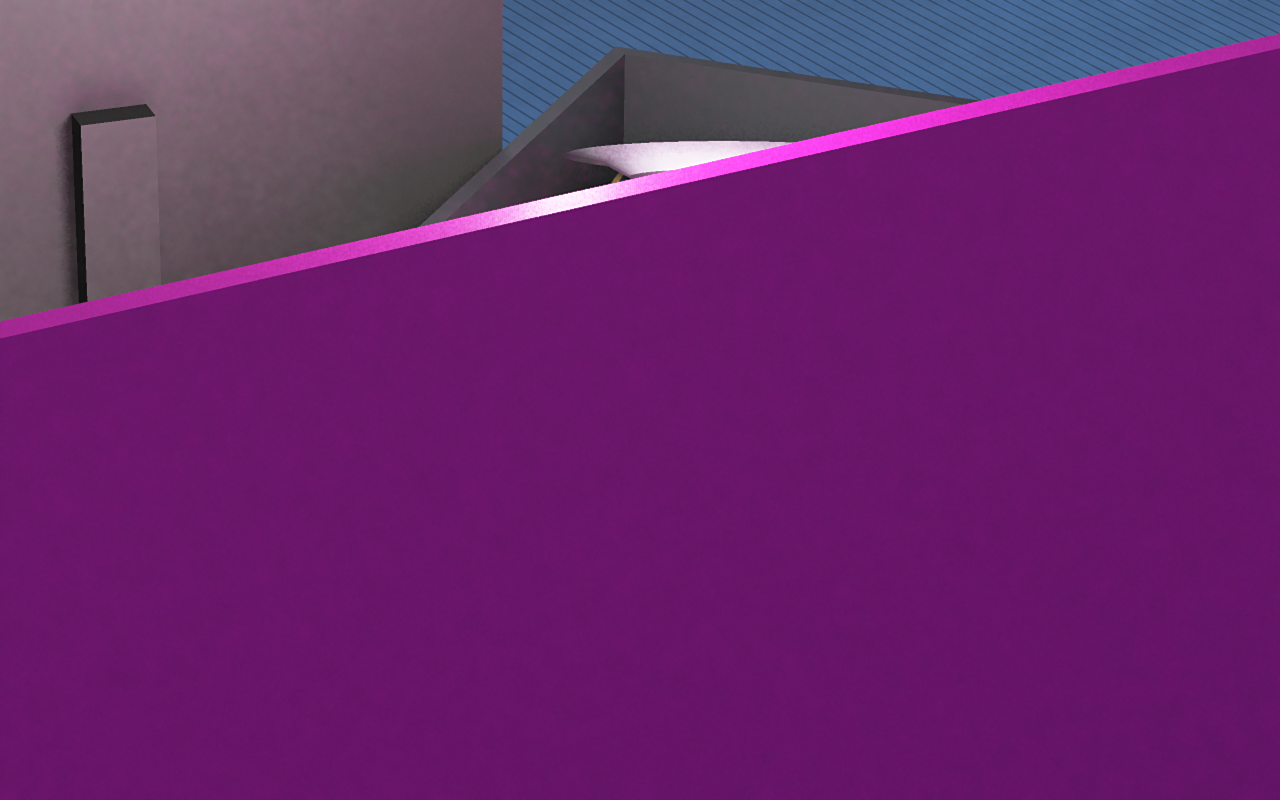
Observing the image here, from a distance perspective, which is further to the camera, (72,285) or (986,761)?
(72,285)

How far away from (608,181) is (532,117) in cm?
277.5

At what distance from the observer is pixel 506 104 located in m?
6.529

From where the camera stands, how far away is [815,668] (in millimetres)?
2943

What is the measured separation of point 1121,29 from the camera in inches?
268.64

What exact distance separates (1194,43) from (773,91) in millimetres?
3184

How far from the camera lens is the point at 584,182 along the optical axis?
3671 millimetres

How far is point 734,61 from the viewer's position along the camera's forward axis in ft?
21.943

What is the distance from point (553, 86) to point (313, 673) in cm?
390.1

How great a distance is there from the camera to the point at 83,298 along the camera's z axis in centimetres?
346.8

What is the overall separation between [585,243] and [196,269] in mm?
836

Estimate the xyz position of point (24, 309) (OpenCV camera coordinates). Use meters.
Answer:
(-0.444, -0.065, 3.472)

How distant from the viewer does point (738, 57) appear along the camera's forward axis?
6.702m

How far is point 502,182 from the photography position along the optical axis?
3504mm

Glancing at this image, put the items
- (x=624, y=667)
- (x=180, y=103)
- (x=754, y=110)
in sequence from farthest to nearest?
(x=754, y=110), (x=180, y=103), (x=624, y=667)

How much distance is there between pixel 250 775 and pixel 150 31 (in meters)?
0.840

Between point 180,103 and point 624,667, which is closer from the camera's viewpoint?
point 624,667

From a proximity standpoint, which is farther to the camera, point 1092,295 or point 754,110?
point 754,110

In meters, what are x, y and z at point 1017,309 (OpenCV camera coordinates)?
(0.229, -0.055, 2.922)

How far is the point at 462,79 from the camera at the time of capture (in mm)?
3527

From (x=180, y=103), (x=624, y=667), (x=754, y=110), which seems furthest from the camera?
(x=754, y=110)

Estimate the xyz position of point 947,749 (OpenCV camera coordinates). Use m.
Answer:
(0.193, 0.220, 3.029)

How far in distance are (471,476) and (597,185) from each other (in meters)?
0.980
